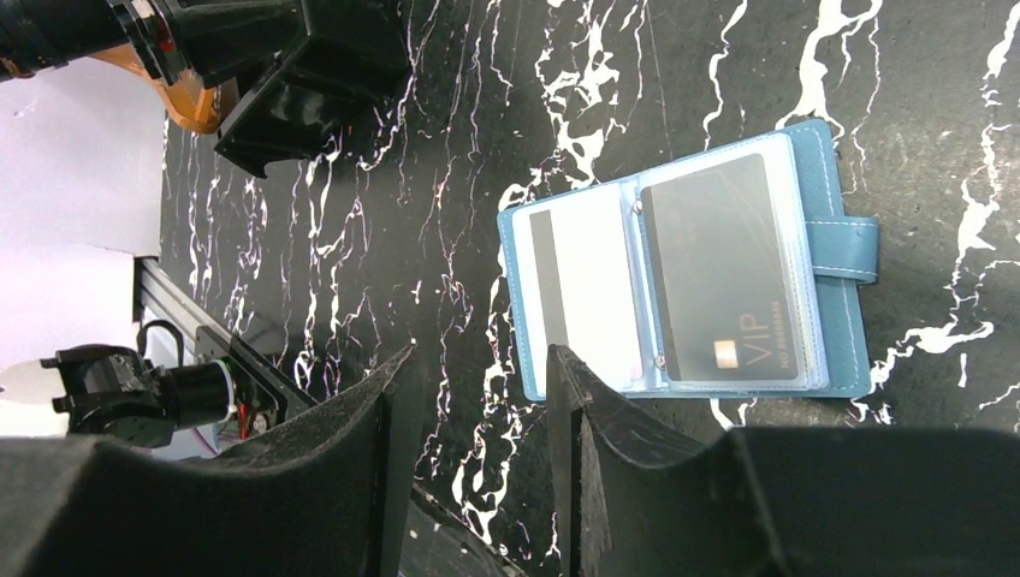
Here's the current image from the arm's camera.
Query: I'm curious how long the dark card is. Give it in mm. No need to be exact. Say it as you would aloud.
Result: Eighty-four millimetres.
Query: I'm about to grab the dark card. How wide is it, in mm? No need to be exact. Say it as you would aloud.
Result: Fifty-one millimetres.
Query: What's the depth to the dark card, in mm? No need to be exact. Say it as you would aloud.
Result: Two hundred eight millimetres.
